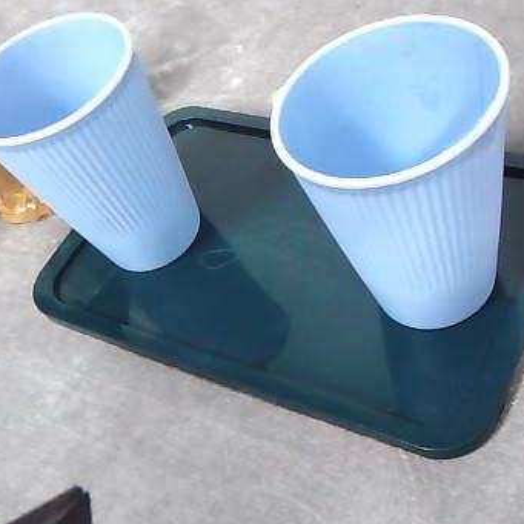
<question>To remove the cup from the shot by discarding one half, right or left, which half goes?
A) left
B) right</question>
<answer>A)</answer>
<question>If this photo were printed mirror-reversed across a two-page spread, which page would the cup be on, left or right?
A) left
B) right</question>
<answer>B)</answer>
